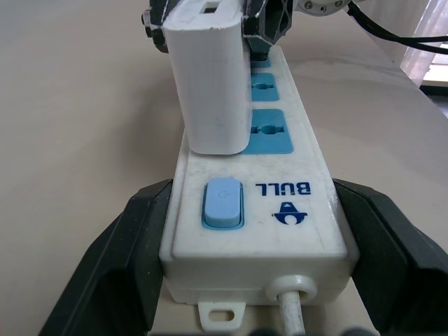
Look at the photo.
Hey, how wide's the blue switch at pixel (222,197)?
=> 1.2 cm.
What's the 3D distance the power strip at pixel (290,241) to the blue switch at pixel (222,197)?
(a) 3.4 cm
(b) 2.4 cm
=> (b)
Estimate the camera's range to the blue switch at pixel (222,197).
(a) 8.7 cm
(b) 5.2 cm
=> (a)
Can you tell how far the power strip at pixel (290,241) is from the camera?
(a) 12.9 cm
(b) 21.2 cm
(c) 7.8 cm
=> (c)
